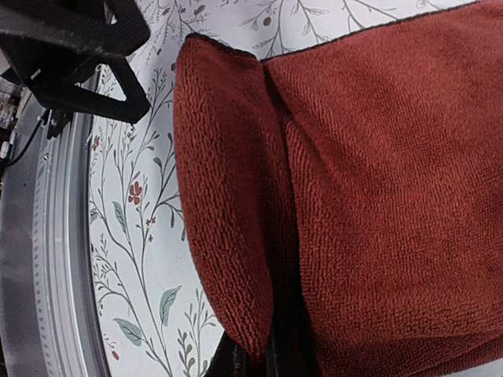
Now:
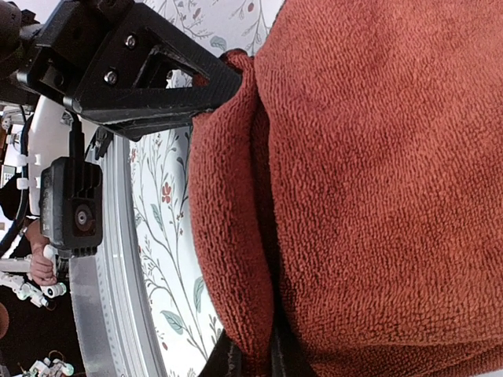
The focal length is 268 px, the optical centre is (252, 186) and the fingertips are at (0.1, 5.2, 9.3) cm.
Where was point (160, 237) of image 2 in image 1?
[122, 239]
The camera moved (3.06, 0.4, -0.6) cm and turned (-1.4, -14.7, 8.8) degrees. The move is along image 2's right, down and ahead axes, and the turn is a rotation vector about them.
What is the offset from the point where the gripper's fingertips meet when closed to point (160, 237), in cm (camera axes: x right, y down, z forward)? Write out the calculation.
Match in image 1: (122, 239)
Lens distortion: too large to triangulate
Depth ≈ 19.1 cm
Right of the camera ≈ -6.9 cm
Down from the camera ≈ 3.8 cm
Offset = (right, down, depth) − fingertips = (-6.9, 3.8, 19.1) − (0.1, 5.2, 9.3) = (-7.0, -1.4, 9.8) cm
Between the fingers? no
